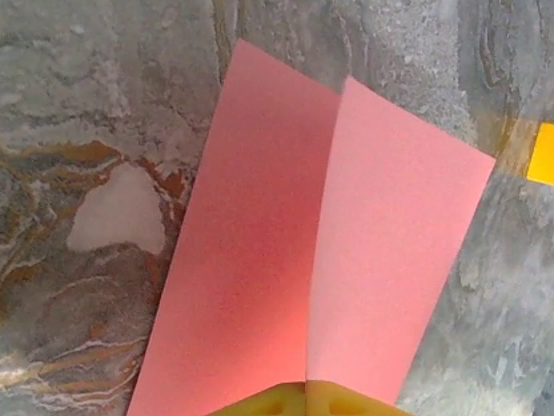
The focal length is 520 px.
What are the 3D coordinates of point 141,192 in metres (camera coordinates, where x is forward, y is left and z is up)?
(0.103, 0.026, 0.003)

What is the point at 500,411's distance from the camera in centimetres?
42.7

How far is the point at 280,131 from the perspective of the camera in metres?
0.126

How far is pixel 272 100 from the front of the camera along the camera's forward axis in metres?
0.121

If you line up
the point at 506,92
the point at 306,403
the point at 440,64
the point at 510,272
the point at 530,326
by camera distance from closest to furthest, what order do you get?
the point at 306,403
the point at 440,64
the point at 506,92
the point at 510,272
the point at 530,326

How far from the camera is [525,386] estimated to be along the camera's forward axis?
1.589 feet

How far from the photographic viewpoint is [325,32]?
129mm

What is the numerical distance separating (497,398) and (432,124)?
307 millimetres

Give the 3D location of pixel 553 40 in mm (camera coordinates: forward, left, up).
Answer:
(255, -138, 83)

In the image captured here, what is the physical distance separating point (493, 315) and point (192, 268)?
259mm

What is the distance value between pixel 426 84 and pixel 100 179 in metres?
0.119

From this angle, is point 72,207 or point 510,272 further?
point 510,272

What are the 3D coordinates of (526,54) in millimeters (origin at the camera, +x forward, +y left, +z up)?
(232, -113, 70)

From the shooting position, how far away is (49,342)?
98mm

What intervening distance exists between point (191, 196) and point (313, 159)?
0.124 ft

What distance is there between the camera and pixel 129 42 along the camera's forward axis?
3.63 inches

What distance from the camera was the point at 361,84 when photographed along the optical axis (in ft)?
0.480

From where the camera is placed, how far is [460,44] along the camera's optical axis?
0.183 meters

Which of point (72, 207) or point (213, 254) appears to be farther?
point (213, 254)

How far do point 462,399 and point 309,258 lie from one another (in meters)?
0.240

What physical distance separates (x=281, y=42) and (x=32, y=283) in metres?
0.072

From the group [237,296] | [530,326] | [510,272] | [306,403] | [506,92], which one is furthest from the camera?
[530,326]
